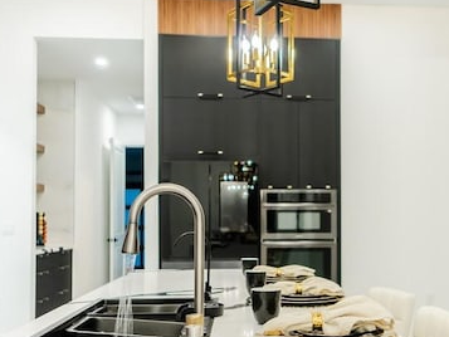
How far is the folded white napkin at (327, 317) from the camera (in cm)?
121.0
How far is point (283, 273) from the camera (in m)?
2.314
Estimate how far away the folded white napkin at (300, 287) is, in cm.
185.4
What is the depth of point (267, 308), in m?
1.401
